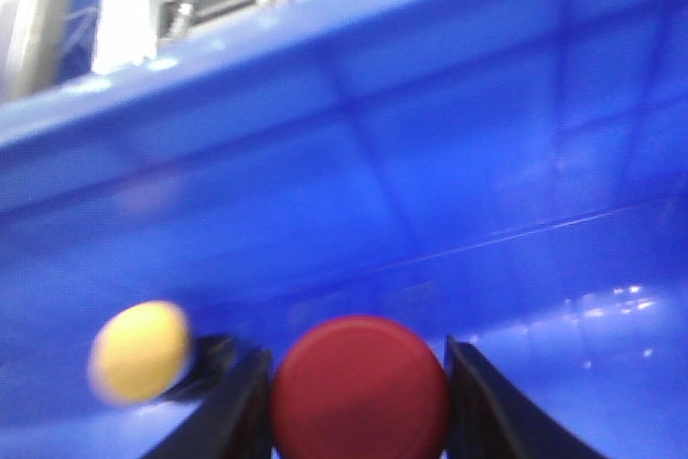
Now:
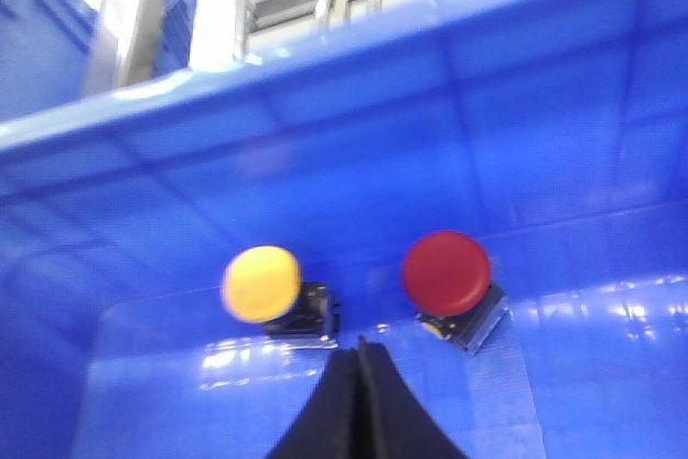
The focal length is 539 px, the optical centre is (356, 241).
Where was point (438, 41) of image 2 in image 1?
[316, 52]
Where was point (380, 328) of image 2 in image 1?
hidden
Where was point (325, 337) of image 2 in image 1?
hidden
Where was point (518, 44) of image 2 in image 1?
[420, 51]
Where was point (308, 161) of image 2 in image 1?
[185, 202]
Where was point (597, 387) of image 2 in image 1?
hidden
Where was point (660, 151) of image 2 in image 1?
[604, 159]
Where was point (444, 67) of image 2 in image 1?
[332, 84]
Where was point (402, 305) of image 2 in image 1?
hidden
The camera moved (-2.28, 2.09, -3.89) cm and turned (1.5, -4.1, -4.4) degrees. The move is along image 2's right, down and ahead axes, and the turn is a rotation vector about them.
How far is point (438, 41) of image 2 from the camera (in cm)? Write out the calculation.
Same point in image 1: (316, 52)
Lens distortion: small
Without the rotation = (316, 52) rotated by (-1.5, 4.1, 4.4) degrees = (369, 67)
Disparity in x = 369 - 438 = -69 px
Pixels from centre = 369 - 356 = 13 px
Depth = (focal length * move right - pixels from centre * move ahead) / disparity = (539 * (-2.28) - 13 * (-3.89)) / (-69) = (-1228.92 - (-50.57)) / (-69) = -1178.35 / (-69) = 17.1 cm
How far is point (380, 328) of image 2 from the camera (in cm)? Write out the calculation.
Same point in image 1: hidden, so can't triangulate
Depth by eye: about 29.3 cm
